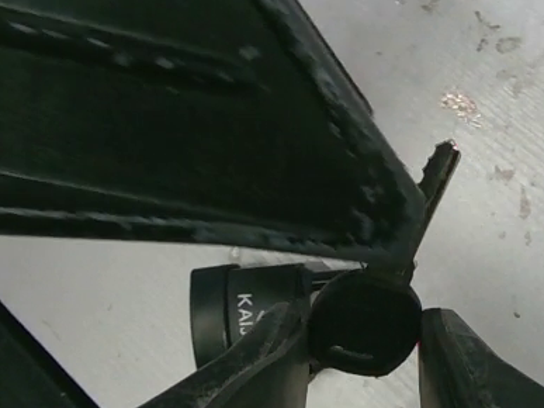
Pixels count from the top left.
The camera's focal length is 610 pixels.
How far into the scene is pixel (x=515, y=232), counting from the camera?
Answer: Roughly 24.8 centimeters.
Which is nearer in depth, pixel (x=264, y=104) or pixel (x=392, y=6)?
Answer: Pixel (x=264, y=104).
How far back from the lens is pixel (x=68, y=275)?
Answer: Roughly 33.0 centimeters.
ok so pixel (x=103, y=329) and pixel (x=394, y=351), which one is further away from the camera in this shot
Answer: Pixel (x=103, y=329).
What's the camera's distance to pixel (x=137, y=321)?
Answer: Roughly 31.3 centimeters.
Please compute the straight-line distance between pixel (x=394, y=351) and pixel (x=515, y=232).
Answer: Roughly 13.7 centimeters.
